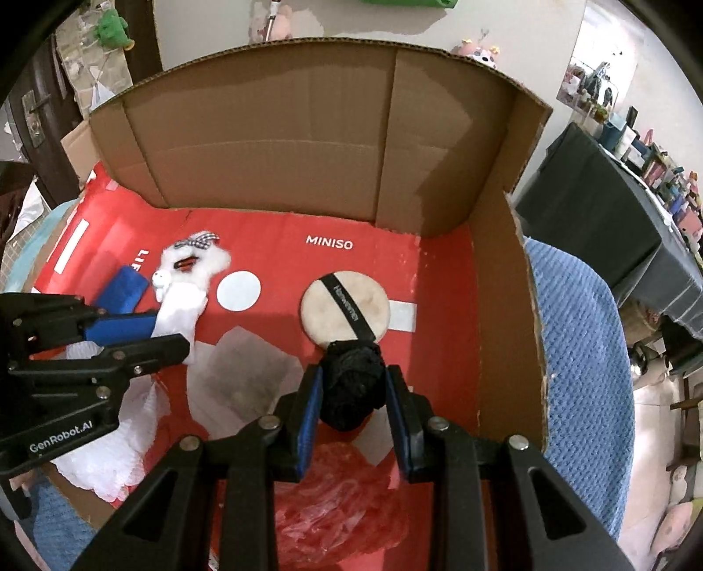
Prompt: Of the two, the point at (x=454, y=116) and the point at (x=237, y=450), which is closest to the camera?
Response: point at (x=237, y=450)

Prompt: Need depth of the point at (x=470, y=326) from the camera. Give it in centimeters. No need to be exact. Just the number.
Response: 14

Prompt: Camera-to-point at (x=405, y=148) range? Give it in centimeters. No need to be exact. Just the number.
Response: 14

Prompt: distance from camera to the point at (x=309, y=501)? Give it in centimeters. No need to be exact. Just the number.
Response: 8

